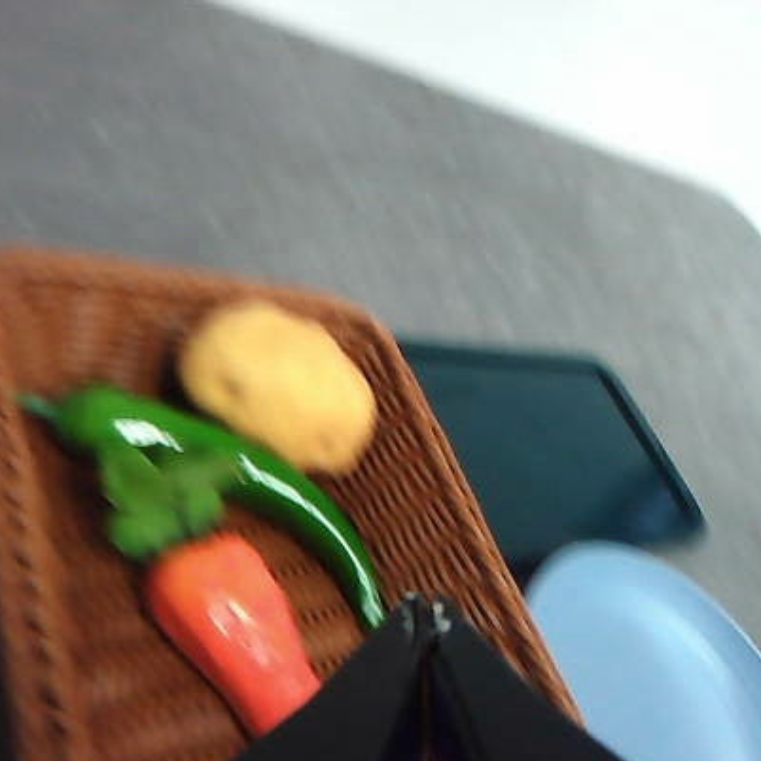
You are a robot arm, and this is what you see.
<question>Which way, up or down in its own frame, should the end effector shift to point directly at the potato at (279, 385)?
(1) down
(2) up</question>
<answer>(1) down</answer>
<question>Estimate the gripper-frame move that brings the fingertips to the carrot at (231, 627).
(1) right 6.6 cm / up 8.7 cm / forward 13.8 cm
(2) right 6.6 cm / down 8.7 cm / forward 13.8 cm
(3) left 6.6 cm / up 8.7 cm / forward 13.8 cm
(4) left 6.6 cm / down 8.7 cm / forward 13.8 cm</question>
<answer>(4) left 6.6 cm / down 8.7 cm / forward 13.8 cm</answer>
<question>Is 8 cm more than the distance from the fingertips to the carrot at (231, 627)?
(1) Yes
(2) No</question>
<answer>(2) No</answer>
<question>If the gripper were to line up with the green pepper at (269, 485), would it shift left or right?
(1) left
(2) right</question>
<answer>(1) left</answer>
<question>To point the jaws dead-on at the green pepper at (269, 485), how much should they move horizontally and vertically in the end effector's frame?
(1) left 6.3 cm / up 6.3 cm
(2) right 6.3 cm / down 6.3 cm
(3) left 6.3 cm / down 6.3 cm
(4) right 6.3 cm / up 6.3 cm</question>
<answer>(3) left 6.3 cm / down 6.3 cm</answer>
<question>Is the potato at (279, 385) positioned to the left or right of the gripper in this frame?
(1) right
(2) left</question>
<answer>(2) left</answer>
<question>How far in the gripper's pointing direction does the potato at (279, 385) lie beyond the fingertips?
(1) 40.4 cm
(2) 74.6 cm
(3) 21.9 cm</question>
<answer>(3) 21.9 cm</answer>
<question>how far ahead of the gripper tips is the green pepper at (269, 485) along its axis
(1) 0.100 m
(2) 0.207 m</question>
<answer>(2) 0.207 m</answer>
